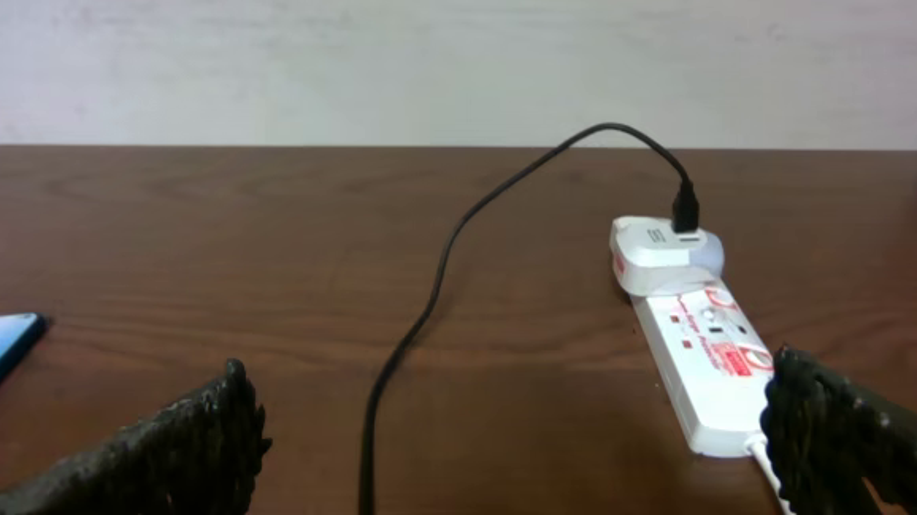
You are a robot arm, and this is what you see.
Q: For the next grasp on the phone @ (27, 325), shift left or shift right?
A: Left, that's it.
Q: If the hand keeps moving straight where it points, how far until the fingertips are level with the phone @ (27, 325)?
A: 20.1 centimeters in the pointing direction.
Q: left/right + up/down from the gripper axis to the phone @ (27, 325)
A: Shift 30.9 centimeters to the left and 12.5 centimeters down.
